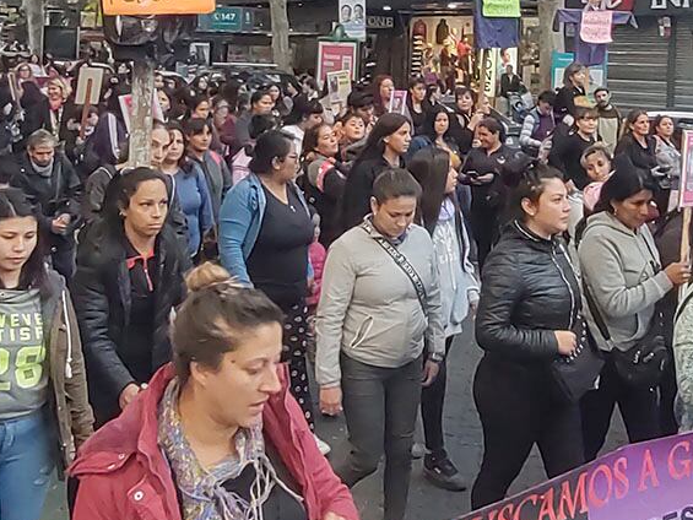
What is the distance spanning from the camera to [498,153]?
9612 mm

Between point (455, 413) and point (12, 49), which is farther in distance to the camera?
point (12, 49)

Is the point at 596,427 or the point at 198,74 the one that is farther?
the point at 198,74

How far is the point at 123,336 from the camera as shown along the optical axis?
14.7ft

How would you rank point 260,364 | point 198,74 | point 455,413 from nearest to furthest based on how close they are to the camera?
point 260,364
point 455,413
point 198,74

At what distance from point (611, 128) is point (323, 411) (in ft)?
23.7

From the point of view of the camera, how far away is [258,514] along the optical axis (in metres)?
2.32

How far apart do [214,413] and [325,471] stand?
334 mm

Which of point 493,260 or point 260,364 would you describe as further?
point 493,260

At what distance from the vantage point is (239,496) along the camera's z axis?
7.55 ft

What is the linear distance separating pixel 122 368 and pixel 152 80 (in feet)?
10.9

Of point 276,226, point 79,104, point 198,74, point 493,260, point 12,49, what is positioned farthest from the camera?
point 12,49

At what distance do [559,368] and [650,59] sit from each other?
23.2 metres

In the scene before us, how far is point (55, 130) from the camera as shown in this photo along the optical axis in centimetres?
1267

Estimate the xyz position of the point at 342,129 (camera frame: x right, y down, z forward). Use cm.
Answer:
(-3, -106, 915)

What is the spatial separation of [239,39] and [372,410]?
116 ft

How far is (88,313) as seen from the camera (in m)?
4.33

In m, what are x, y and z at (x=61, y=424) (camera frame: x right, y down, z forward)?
(-0.96, 0.56, 3.79)

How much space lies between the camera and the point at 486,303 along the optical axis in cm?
461

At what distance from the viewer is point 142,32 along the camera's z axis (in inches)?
295

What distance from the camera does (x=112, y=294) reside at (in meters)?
4.41

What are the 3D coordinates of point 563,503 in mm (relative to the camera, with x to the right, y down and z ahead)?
(550, 617, 2865)

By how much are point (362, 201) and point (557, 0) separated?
46.4 ft
